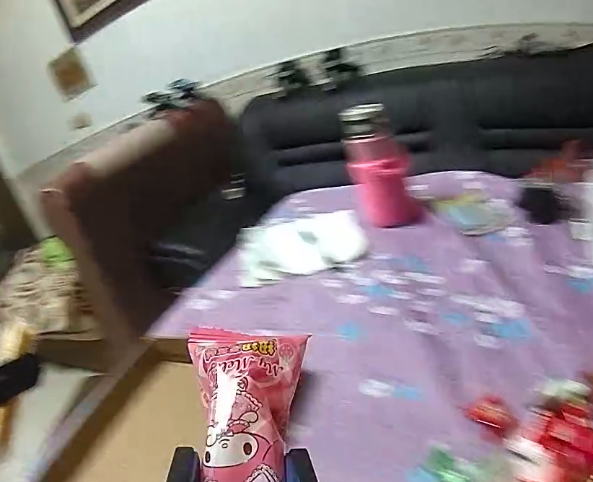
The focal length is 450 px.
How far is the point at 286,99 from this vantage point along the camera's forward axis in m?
1.755

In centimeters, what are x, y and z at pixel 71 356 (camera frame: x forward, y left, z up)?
(186.8, 107.1, -51.7)

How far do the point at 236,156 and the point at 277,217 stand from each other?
113.6cm

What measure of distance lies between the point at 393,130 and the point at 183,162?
0.837m

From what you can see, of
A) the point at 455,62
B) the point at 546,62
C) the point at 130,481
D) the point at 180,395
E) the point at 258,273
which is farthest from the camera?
the point at 455,62

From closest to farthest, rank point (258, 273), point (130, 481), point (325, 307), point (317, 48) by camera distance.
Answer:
point (130, 481), point (325, 307), point (258, 273), point (317, 48)

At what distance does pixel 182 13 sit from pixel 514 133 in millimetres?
1517

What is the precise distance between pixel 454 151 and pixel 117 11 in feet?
5.761

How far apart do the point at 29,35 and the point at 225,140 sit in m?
1.579

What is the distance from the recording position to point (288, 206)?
86.5cm

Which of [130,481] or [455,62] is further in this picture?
[455,62]

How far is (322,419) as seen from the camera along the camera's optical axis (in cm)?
38.6

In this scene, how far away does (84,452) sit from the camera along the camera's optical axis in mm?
399

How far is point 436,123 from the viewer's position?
146.7cm

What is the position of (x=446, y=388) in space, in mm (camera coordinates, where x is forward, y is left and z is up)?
(376, -142, -128)

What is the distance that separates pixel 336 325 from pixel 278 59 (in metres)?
1.635

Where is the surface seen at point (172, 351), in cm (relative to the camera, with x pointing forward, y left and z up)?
(51.3, 15.2, -13.3)

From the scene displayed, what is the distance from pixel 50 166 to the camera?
279.0 cm

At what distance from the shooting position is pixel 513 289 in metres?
0.466

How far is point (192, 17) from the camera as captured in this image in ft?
6.169

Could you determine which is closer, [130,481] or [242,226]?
[130,481]

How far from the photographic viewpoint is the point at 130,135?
161.1cm

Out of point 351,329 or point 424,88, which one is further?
point 424,88
